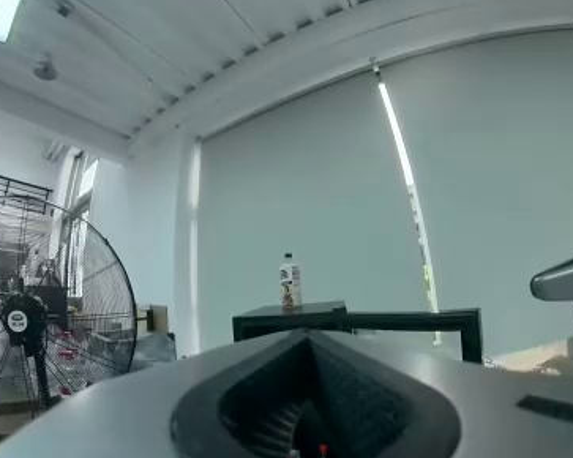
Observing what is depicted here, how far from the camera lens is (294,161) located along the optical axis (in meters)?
1.75

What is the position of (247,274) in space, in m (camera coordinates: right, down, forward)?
(-0.308, 0.352, 1.839)

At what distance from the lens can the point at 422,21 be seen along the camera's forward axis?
1148mm

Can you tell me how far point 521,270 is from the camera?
3.043ft

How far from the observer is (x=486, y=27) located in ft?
3.24

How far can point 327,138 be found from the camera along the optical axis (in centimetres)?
162.5

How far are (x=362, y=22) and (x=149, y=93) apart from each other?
7.139 feet

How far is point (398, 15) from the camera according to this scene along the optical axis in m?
1.18

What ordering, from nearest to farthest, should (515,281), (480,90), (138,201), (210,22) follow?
1. (515,281)
2. (480,90)
3. (210,22)
4. (138,201)

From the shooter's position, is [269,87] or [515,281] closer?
[515,281]

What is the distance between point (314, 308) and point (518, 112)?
1.64m

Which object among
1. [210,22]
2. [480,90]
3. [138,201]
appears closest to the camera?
[480,90]

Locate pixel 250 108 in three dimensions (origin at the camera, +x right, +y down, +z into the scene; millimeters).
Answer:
(-342, -1092, 1990)

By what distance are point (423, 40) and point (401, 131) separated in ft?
2.47

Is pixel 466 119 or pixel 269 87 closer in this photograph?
pixel 466 119

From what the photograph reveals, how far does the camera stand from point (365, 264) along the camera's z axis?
1.38 m

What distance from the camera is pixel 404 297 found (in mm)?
1238

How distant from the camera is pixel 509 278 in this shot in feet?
3.15

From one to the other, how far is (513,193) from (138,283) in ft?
10.40

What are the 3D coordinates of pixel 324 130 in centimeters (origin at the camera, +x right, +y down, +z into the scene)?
(27.5, -73.0, 164.6)

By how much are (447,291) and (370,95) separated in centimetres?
139.2

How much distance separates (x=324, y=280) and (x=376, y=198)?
0.62 meters

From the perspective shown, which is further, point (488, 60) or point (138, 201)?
point (138, 201)
